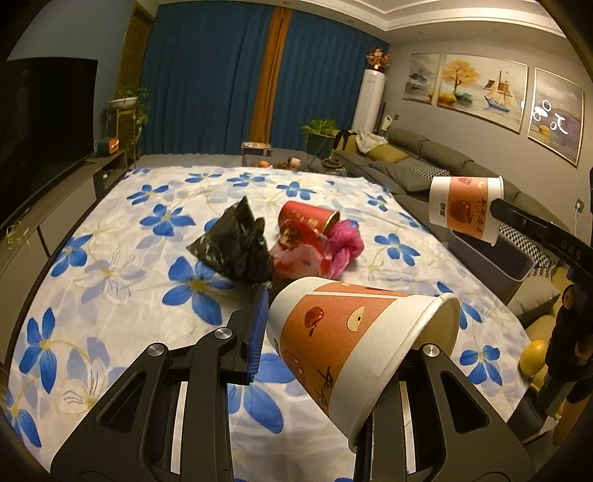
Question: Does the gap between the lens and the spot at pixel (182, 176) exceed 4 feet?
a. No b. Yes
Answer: a

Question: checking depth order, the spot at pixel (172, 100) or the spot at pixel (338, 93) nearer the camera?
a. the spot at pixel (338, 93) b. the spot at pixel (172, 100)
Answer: b

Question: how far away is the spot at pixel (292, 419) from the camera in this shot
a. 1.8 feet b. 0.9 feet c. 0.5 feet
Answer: c

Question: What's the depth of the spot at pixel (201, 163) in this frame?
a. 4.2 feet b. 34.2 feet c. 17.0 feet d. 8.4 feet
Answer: d

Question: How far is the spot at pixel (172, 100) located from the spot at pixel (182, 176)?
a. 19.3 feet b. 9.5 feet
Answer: b

